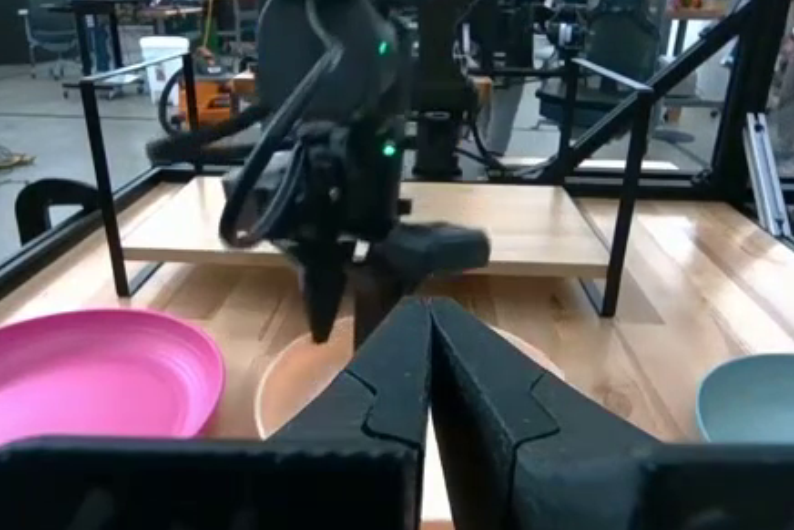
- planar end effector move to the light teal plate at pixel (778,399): 24.7 centimetres right / 18.1 centimetres down
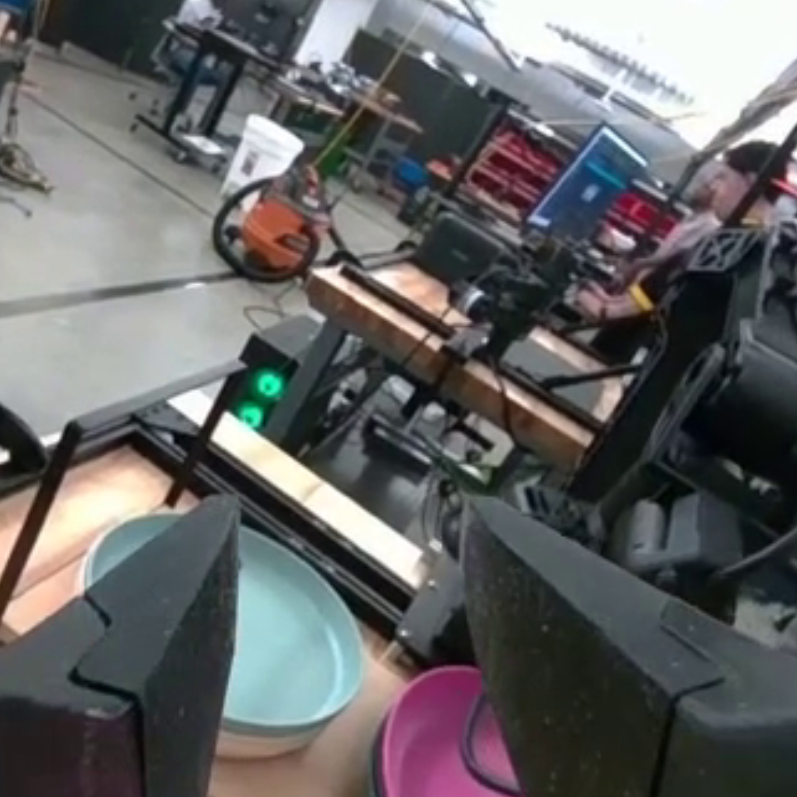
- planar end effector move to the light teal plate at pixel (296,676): 0.6 centimetres left / 28.5 centimetres down
